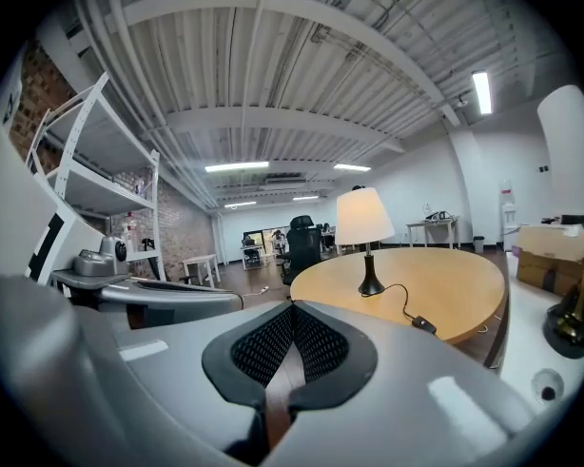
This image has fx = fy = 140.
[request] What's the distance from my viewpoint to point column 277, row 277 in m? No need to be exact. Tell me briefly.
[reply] I'd estimate 3.3 meters.
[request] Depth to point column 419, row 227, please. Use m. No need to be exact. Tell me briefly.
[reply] Estimated at 3.1 meters.
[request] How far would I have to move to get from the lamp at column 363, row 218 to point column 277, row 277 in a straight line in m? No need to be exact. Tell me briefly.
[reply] About 3.2 meters apart.
